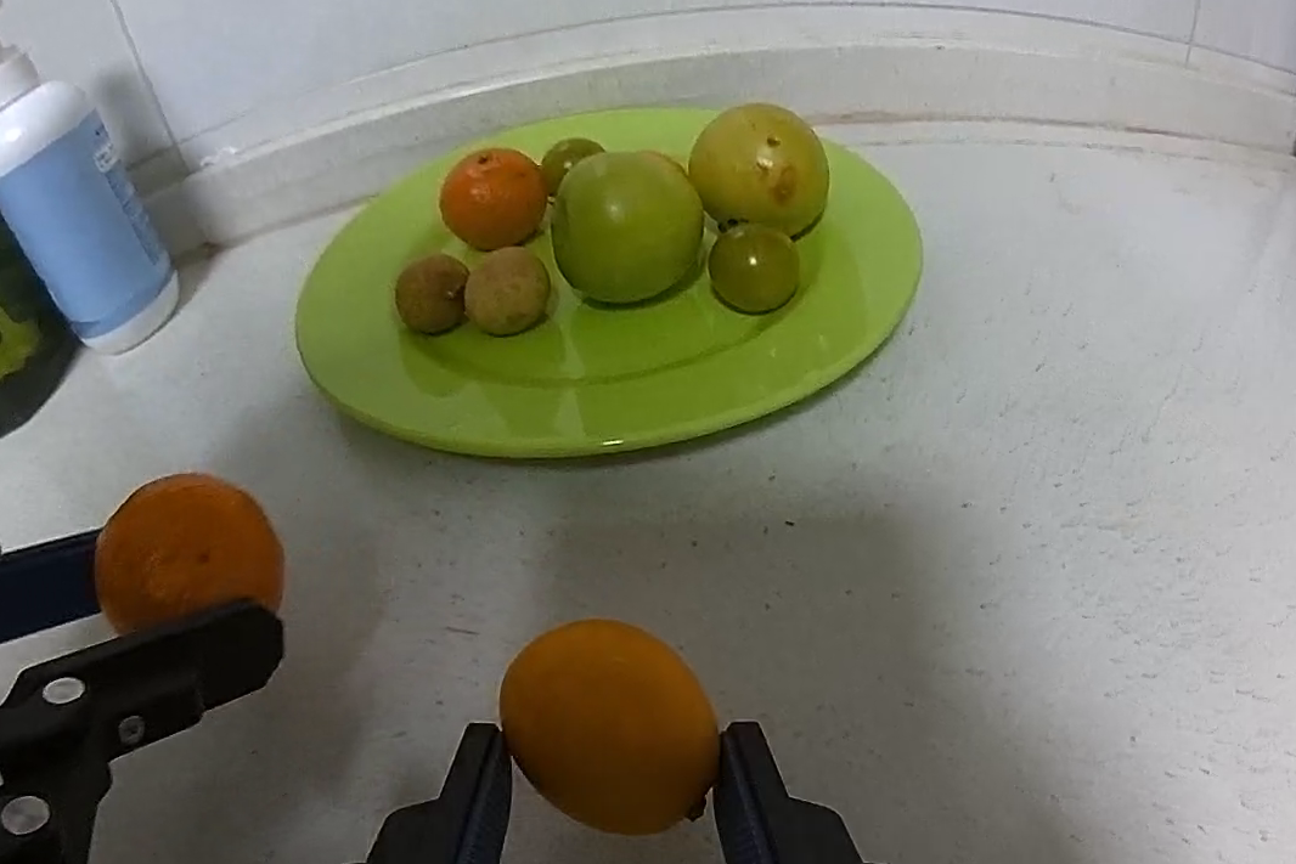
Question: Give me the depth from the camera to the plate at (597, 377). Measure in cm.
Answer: Roughly 21.7 cm.

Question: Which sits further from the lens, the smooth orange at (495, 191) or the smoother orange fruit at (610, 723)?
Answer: The smooth orange.

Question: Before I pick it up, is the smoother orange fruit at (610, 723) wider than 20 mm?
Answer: Yes.

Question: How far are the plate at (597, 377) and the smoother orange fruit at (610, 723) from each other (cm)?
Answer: Roughly 13.4 cm.

